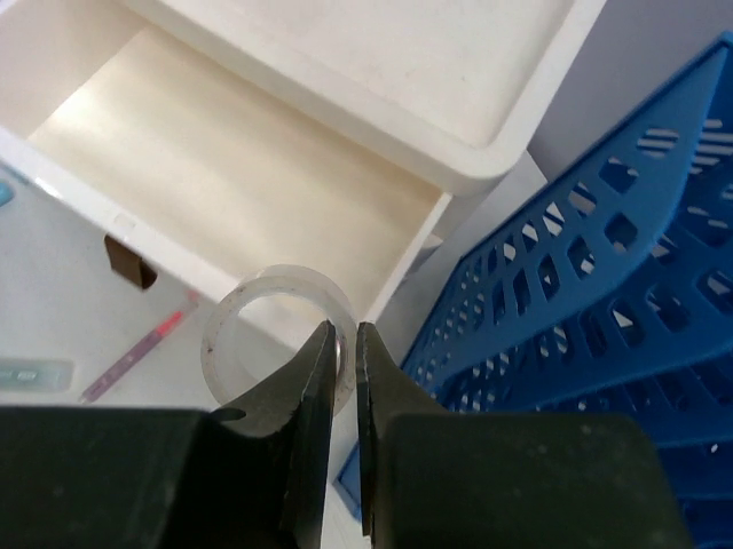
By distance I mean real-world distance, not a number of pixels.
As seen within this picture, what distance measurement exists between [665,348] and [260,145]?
24.8cm

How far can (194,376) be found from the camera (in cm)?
39.6

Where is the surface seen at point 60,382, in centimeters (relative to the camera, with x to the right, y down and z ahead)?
(-26.0, 8.6, 37.6)

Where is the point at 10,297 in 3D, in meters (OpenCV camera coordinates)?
(-0.311, 0.015, 0.387)

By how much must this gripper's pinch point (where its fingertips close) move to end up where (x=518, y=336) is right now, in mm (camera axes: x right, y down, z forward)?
(80, 11, 70)

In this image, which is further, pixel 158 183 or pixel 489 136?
pixel 158 183

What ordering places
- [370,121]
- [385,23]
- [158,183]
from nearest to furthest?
1. [370,121]
2. [385,23]
3. [158,183]

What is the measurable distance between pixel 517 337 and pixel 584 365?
1.88 inches

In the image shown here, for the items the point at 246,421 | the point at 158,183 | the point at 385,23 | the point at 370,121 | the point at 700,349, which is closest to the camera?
the point at 246,421

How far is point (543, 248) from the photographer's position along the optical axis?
250 millimetres

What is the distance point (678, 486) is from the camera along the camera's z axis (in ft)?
0.10

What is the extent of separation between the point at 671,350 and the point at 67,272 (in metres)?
0.45

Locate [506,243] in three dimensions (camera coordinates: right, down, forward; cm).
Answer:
(10.3, -2.8, 33.0)

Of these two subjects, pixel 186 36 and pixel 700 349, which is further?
pixel 186 36

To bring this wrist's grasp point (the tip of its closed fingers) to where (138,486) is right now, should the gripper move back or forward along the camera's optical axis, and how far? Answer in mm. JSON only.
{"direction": "back", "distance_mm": 115}

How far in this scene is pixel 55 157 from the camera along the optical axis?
27.0 cm

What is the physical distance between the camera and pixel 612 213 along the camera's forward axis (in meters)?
0.20

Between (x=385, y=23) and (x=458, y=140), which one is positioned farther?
(x=385, y=23)

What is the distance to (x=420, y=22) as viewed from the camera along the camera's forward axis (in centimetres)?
23.9

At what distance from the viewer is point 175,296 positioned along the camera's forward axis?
0.41m

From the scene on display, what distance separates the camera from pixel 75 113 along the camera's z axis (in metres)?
0.28

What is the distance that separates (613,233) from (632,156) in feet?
0.13

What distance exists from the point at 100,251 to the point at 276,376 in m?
0.39

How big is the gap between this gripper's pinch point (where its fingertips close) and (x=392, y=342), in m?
0.29

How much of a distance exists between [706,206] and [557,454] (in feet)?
0.82

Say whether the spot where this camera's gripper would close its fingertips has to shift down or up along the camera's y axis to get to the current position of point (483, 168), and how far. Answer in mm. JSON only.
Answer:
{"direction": "up", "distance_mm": 69}

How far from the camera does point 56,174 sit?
20.2cm
